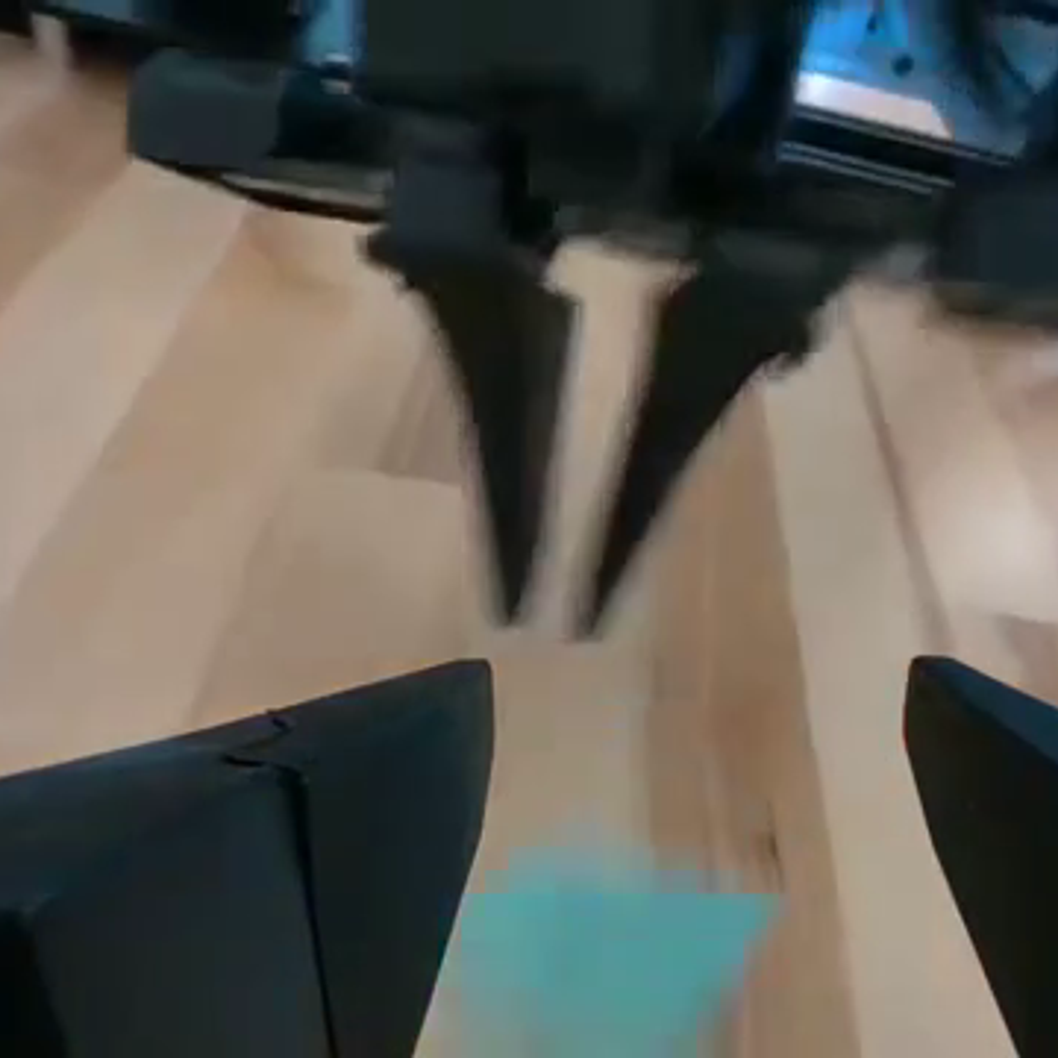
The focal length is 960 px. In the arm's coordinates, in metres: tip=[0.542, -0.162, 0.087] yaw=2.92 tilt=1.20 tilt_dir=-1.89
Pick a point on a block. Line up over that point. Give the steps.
Block: at (609, 927)
Where the gripper would land: (553, 1004)
Gap right in the picture ≈ 0.010 m
Gap up in the picture ≈ 0.015 m
Picture right, in the arm's axes = (cos(yaw), sin(yaw)) = (cos(2.92), sin(2.92)) = (-0.976, 0.220)
Picture up, in the arm's axes = (-sin(yaw), cos(yaw)) = (-0.220, -0.976)
Move = gap right × picture right + gap up × picture up = 0.010 × (-0.976, 0.220) + 0.015 × (-0.220, -0.976) = (-0.013, -0.012) m
Target = tip + move = (0.542, -0.162) + (-0.013, -0.012) = (0.529, -0.174) m
Distance to move = √((-0.013)² + (-0.012)²) = 0.018 m
Already lined up (within 0.02 m)? 0.018 < 0.02, so yes
